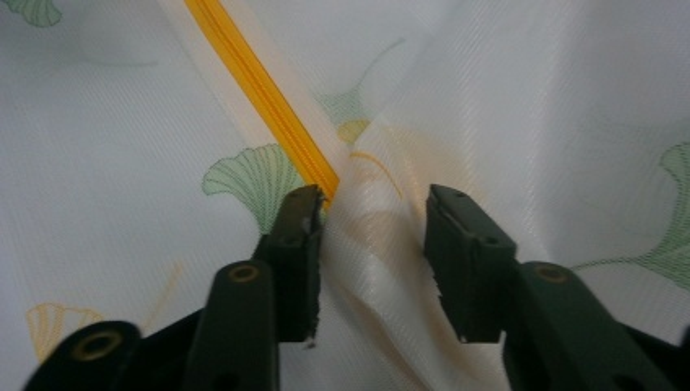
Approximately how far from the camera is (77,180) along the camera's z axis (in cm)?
11.7

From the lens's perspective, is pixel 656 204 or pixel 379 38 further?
pixel 379 38

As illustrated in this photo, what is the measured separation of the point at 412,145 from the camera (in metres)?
0.120

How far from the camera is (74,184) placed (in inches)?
4.59

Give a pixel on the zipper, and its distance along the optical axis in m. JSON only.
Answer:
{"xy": [261, 93], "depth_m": 0.129}

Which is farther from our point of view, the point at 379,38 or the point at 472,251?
the point at 379,38

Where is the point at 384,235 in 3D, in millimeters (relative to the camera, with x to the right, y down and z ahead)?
(10, 10, 85)

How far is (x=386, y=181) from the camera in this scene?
0.300ft

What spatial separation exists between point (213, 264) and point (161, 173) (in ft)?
0.122

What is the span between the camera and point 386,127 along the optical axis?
0.122 m

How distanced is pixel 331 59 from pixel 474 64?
54mm

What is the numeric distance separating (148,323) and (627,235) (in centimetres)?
14.6

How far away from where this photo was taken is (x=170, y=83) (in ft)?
0.428

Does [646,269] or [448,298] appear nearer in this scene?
[448,298]

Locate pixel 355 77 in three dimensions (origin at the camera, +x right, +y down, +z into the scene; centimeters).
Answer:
(0.4, -4.4, 13.2)

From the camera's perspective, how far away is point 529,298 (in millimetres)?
62

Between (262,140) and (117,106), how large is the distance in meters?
0.056

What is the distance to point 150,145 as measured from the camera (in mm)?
122
